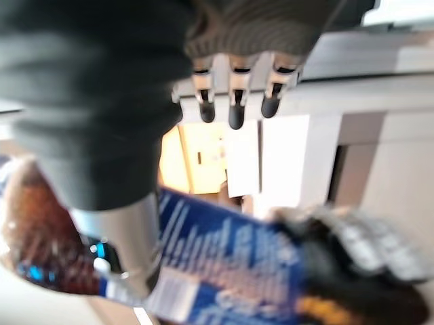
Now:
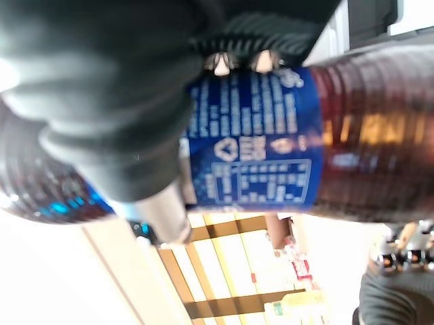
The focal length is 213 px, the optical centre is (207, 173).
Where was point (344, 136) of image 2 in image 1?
moved
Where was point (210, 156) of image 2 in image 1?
moved
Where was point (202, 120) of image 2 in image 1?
moved
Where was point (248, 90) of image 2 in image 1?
moved
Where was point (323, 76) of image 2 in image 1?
moved
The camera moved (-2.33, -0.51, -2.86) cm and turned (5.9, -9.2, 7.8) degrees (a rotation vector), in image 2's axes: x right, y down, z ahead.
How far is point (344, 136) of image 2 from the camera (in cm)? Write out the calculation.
Match in image 1: it moved, so can't triangulate
Depth by eye ≈ 6.7 cm
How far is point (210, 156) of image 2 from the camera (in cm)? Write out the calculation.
Match in image 1: it moved, so can't triangulate
Depth by eye ≈ 7.5 cm
